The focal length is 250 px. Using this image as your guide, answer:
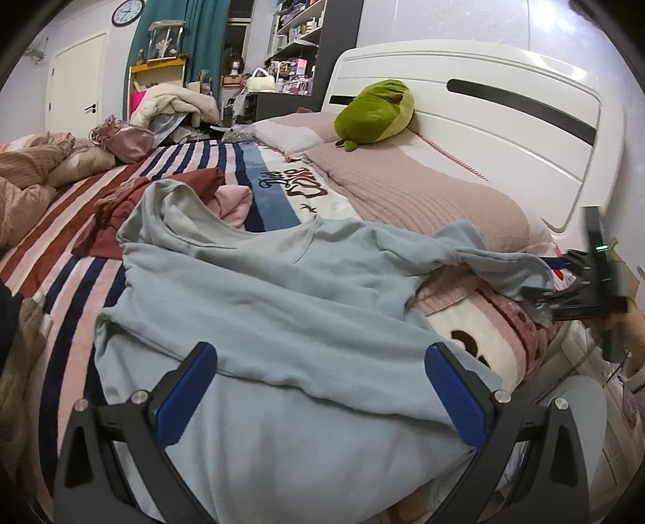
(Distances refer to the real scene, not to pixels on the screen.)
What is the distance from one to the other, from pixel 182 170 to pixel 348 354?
2.451 feet

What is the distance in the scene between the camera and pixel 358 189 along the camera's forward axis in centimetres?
48.9

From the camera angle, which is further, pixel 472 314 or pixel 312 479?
pixel 472 314

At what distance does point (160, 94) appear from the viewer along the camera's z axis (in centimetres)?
107.2

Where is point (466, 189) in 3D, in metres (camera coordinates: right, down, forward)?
(0.288, -0.166, 0.412)

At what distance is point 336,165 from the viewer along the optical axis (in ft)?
1.97

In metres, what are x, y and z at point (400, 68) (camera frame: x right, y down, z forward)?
(0.334, -0.867, 0.745)

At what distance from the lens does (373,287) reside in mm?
276

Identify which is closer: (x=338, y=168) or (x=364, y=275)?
(x=364, y=275)

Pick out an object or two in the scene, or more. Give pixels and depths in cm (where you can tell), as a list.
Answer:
- ribbed beige pillow (423, 198): 37.9 cm
- striped blanket (73, 274)
- white headboard (504, 121): 46.6 cm
- dark red garment (133, 210): 26.7 cm
- green plush toy (375, 111): 59.9 cm

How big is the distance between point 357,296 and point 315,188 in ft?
1.33

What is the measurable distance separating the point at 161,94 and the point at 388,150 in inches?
62.59

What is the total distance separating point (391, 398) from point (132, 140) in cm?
112.7

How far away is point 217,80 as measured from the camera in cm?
189.7

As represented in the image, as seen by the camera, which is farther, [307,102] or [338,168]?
[307,102]

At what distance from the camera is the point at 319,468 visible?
0.13 m

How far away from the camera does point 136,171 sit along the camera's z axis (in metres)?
0.63

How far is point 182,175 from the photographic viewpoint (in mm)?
319
